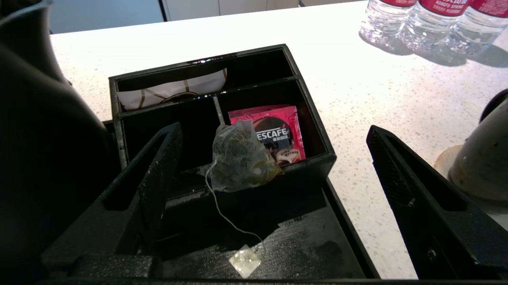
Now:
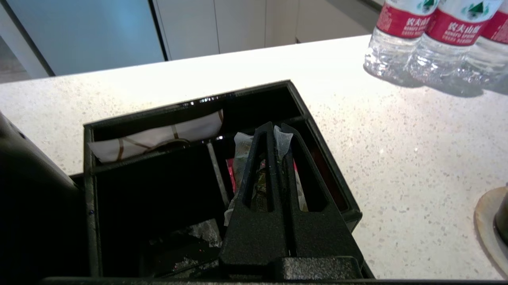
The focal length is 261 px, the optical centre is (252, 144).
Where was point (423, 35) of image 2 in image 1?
[416, 3]
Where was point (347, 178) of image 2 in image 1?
[332, 133]
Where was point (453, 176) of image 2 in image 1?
[424, 135]
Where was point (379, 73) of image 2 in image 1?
[373, 40]
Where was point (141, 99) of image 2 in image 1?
[149, 58]
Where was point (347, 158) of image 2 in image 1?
[334, 117]
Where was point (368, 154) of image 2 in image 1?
[352, 114]
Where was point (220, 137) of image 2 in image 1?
[224, 91]
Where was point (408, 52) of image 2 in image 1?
[401, 20]
